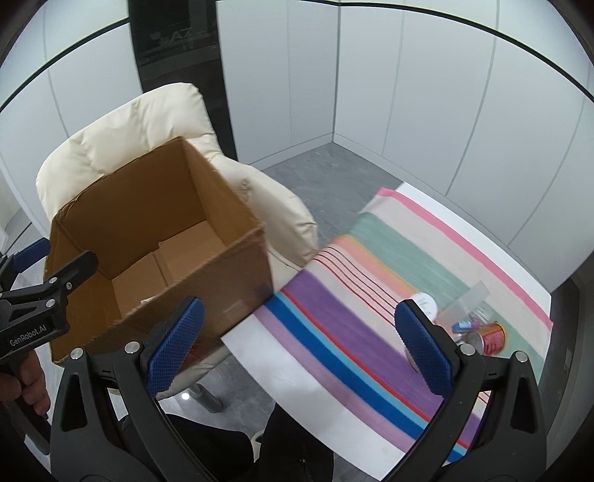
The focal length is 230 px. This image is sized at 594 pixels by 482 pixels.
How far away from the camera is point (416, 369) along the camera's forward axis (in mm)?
257

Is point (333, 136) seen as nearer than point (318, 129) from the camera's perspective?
No

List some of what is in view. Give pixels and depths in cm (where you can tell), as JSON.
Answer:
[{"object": "clear packet", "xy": [464, 302]}, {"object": "white disc", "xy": [423, 302]}, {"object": "can", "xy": [492, 335]}, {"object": "striped cloth", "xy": [333, 326], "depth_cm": 31.5}]

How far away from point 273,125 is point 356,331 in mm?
1186

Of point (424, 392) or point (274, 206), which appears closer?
point (424, 392)

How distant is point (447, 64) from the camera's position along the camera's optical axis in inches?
25.76

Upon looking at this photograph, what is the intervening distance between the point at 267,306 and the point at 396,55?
4.135 feet

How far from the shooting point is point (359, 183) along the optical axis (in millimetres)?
1263

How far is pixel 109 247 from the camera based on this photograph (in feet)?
1.131

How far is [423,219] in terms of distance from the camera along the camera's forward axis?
45.2 cm

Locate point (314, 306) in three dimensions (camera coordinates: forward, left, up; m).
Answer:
(0.335, -0.025, -0.111)

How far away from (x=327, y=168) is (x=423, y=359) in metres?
1.374

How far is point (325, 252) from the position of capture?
399 millimetres

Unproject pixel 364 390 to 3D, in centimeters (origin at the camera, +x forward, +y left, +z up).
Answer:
(25.0, -9.0, -21.5)

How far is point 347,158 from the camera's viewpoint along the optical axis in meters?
1.436

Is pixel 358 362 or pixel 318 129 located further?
pixel 318 129

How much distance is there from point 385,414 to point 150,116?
76.0 centimetres

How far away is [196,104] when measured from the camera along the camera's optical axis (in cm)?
47.0
